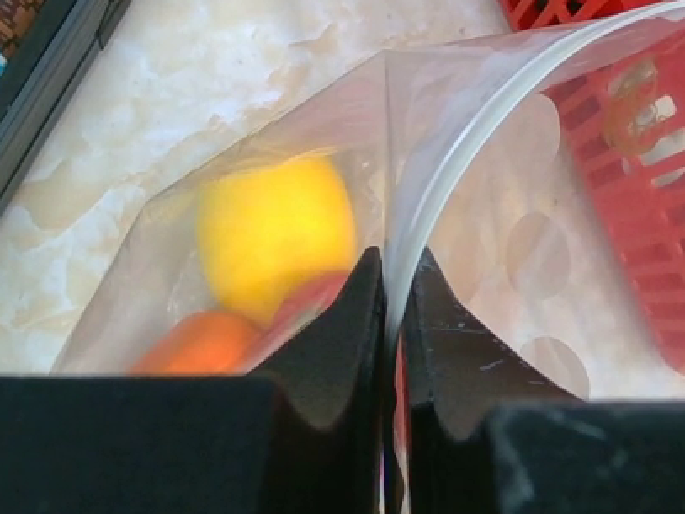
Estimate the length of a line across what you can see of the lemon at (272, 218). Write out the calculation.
Physical size ≈ 5.1 cm
Edges: (260, 169), (290, 292)
Size in pixels = √((290 - 260)² + (292 - 169)²) = 127 px
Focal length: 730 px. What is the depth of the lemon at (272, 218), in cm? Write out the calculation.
Depth = focal length × physical size / size in pixels = 730 × 5.1 / 127 = 29.3 cm
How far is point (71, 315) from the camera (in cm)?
31.4
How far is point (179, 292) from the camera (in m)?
0.314
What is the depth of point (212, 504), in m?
0.030
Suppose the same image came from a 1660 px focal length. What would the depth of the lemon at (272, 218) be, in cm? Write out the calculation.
Depth = focal length × physical size / size in pixels = 1660 × 5.1 / 127 = 66.7 cm
